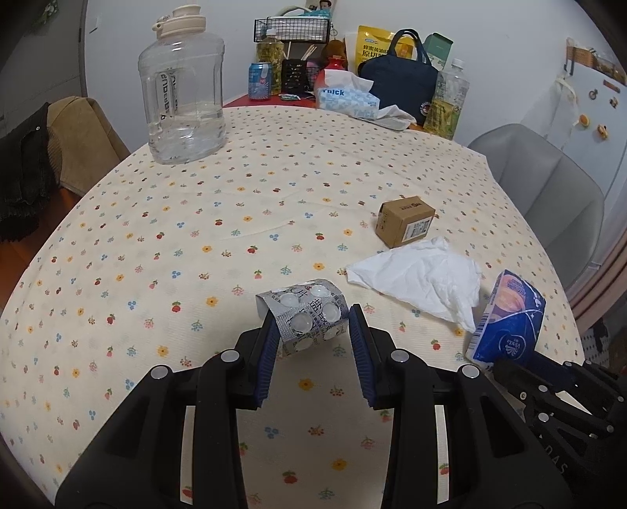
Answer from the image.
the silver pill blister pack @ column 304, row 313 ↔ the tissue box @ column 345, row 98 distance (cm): 50.7
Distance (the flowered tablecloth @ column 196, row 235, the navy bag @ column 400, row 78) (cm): 62.4
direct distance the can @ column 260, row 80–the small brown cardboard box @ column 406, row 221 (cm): 58.9
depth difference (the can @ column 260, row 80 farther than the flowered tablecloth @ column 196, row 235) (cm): 33.1
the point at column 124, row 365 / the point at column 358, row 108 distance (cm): 57.4
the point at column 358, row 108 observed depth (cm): 46.3
